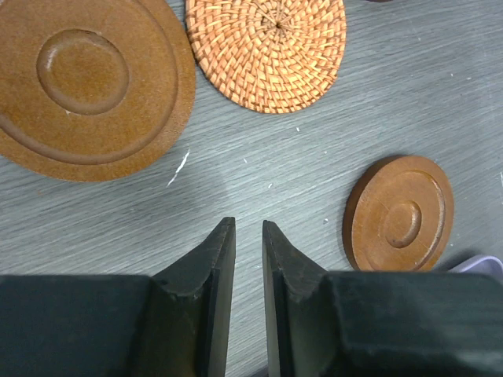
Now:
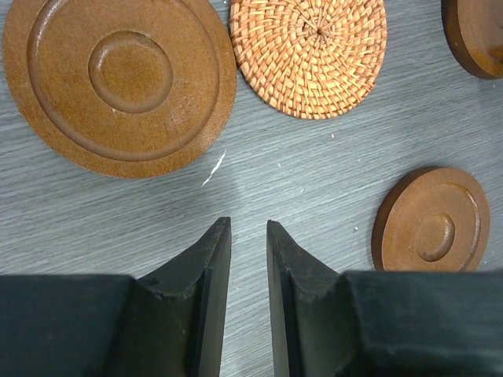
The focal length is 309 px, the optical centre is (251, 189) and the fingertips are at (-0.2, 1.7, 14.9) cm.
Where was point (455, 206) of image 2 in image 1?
[421, 193]
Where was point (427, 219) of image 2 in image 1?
[395, 207]
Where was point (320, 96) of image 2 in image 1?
[282, 90]
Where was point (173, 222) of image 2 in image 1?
[139, 224]
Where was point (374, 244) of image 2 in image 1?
[344, 234]
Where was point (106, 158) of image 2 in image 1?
[63, 162]
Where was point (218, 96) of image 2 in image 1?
[178, 93]
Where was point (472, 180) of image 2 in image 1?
[436, 166]
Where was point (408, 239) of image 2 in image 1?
[377, 227]
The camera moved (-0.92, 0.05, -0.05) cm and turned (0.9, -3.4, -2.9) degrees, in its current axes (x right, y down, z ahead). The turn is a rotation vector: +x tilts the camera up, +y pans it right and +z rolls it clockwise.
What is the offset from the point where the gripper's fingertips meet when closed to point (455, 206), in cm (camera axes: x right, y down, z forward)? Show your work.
Match in image 1: (421, 193)
Lens distortion: small, but the point shifts too little to triangulate reliably
Estimated depth ≈ 24.1 cm
Right of the camera ≈ 16.1 cm
Down from the camera ≈ 1.4 cm
Offset = (right, down, depth) - fingertips = (16.1, 1.4, 24.1) - (-0.2, 1.7, 14.9) = (16.3, -0.3, 9.2) cm
Between the fingers? no
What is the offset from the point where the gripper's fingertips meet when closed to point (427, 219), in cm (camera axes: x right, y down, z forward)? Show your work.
Match in image 1: (395, 207)
Lens distortion: small, but the point shifts too little to triangulate reliably
Estimated depth ≈ 23.8 cm
Right of the camera = (x - centre x) · depth / focal length = (427 - 251) · 23.8 / 309 = 13.6 cm
Down from the camera = (y - centre y) · depth / focal length = (219 - 189) · 23.8 / 309 = 2.3 cm
Offset = (right, down, depth) - fingertips = (13.6, 2.3, 23.8) - (-0.2, 1.7, 14.9) = (13.8, 0.6, 8.9) cm
Between the fingers? no
